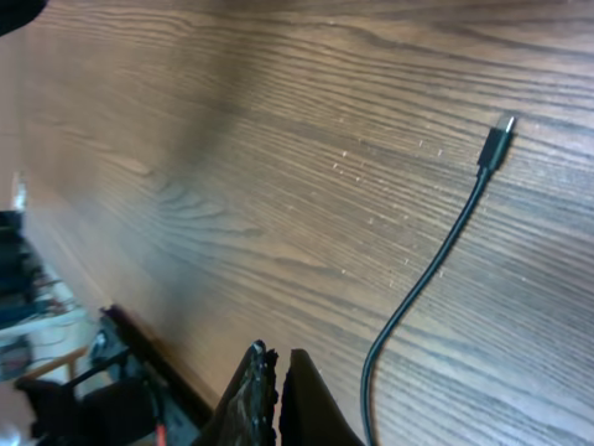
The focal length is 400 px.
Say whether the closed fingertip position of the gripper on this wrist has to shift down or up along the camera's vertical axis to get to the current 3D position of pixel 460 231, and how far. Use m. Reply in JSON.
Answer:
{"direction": "up", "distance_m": 0.030}

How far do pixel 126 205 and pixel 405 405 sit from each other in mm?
389

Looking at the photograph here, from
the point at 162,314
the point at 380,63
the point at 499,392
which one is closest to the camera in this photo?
the point at 499,392

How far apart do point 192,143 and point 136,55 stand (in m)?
0.145

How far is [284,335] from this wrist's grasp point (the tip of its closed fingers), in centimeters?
24.1

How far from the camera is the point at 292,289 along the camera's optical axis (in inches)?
12.51

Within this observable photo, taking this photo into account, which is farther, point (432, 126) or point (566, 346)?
point (432, 126)

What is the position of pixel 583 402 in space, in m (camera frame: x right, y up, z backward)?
(0.138, -0.086, -0.196)

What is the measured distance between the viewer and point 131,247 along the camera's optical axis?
1.620 ft

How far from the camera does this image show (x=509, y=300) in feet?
0.701

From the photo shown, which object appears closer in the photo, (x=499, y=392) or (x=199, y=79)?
(x=499, y=392)

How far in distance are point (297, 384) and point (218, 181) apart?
1.012ft

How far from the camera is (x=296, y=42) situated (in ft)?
0.955

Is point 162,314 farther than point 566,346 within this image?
Yes

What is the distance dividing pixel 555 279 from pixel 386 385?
12.5cm

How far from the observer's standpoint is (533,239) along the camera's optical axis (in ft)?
0.668

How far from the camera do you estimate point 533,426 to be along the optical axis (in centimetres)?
21.1

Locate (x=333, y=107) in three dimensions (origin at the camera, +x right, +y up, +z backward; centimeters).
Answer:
(2.5, 7.9, -27.5)

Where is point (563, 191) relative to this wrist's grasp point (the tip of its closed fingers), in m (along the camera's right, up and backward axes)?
(0.130, 0.050, -0.098)

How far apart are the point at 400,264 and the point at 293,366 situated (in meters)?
0.184

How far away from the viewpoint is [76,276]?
629 mm

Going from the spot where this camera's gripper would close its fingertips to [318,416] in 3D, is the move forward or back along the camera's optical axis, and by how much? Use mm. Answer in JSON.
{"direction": "back", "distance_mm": 32}

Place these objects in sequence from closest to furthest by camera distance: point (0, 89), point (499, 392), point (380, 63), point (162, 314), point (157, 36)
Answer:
point (499, 392) < point (380, 63) < point (157, 36) < point (162, 314) < point (0, 89)

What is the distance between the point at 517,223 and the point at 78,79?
0.582m

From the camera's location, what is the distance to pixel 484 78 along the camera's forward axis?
0.211 m

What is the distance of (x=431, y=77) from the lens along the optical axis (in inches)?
9.04

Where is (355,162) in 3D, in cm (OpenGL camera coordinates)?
(3.9, 4.0, -26.8)
